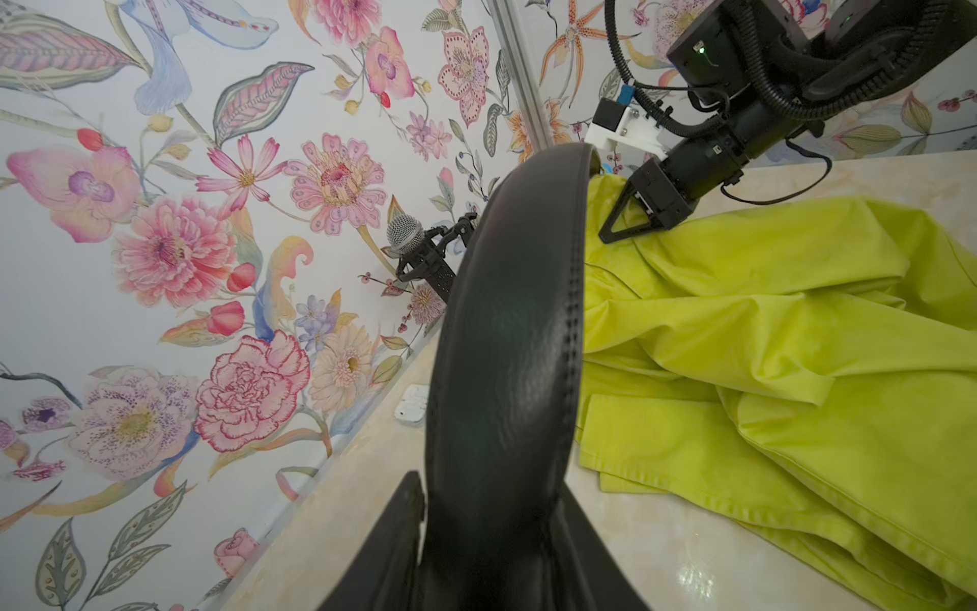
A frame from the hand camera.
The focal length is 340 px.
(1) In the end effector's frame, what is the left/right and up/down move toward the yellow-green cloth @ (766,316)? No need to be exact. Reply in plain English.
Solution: The in-plane displacement from the gripper axis to the yellow-green cloth @ (766,316) amounts to 24 cm to the right and 6 cm down.
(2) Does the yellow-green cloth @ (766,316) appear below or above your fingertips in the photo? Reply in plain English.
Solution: The yellow-green cloth @ (766,316) appears above the fingertips in the photo.
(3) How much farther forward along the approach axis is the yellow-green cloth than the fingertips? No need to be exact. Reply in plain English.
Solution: The yellow-green cloth lies ahead of the gripper tips, along the gripper axis, by 19 cm.
